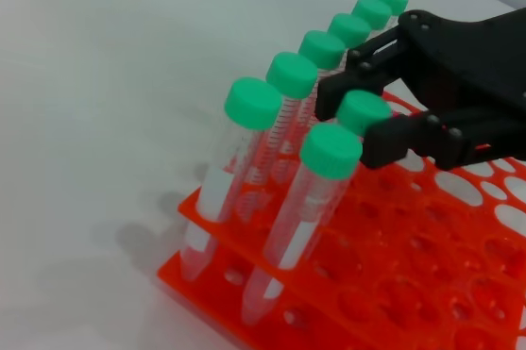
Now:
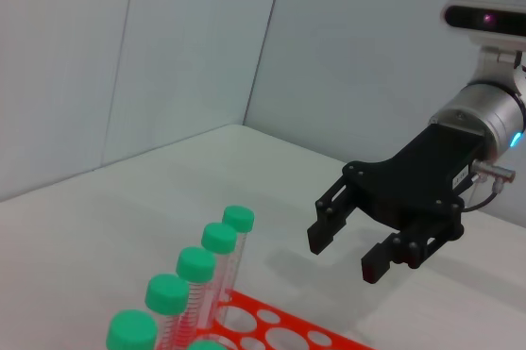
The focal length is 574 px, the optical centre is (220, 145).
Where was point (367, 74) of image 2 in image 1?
out of view
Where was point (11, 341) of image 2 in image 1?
[152, 102]
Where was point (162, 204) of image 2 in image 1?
[290, 4]
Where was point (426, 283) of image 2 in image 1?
out of view
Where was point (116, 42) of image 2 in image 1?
out of view
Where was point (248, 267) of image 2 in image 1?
hidden
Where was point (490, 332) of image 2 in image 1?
out of view
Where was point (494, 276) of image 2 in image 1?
out of view
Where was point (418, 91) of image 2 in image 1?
out of view
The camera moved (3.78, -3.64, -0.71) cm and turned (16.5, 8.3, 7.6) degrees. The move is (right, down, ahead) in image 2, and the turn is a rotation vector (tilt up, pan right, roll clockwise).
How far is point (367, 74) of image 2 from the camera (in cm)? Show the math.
Same point in image 1: out of view, so can't triangulate
Estimated depth ≈ 90.8 cm
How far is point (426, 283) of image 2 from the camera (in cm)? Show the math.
Same point in image 1: out of view, so can't triangulate
Estimated depth ≈ 60.4 cm
